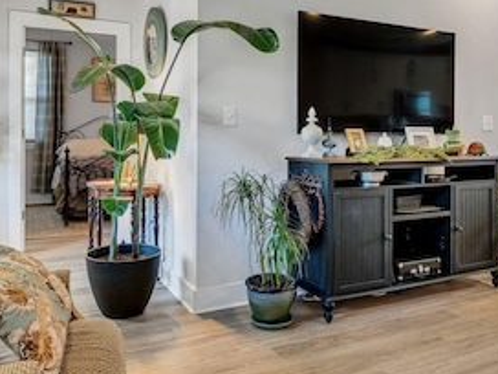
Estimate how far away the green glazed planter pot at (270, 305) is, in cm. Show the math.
Endpoints: (269, 274), (269, 330)
Physical size ≈ 31.0 cm
Size in pixels = 330 - 274 = 56 px
Focal length ≈ 500 px
Depth = focal length * physical size / size in pixels = 500 * 31.0 / 56 = 276.8 cm
